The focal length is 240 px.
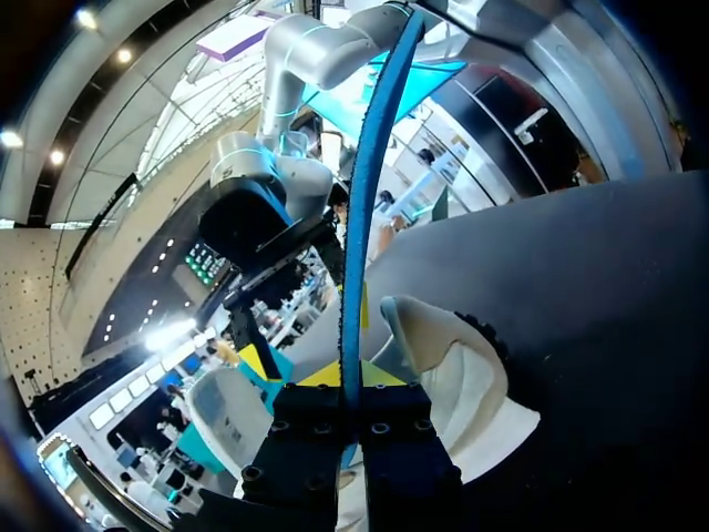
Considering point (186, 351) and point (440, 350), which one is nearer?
point (440, 350)

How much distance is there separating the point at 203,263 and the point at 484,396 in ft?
24.298

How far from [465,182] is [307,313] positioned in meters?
2.093

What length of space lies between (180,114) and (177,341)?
19.662 ft

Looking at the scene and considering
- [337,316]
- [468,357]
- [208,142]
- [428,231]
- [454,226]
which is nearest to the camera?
[468,357]

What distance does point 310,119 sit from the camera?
5.724 meters

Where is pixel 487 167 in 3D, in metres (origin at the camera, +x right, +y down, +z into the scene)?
(1.098, -0.841, 1.536)

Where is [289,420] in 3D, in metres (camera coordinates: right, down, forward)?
(-0.020, 0.048, 0.063)

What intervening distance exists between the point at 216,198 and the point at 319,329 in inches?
28.63

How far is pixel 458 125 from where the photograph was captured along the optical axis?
1425mm

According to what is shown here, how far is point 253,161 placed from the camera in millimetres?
259

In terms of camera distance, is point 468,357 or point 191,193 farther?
point 191,193

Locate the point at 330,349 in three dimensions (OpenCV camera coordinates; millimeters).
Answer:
(-54, 192, 554)

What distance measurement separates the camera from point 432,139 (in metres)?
3.052

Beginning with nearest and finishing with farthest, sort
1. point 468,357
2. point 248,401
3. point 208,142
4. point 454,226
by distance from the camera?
point 468,357, point 248,401, point 454,226, point 208,142

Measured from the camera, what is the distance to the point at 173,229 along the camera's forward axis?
508.2 centimetres

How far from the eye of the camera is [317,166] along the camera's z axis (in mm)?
369

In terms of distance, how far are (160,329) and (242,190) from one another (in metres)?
7.007

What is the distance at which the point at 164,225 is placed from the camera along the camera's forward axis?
4.892m

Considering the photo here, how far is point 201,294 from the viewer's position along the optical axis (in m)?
5.780

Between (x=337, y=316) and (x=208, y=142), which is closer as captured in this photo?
(x=337, y=316)

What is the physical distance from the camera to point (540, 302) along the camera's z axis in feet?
0.529

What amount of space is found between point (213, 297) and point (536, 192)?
7363 millimetres
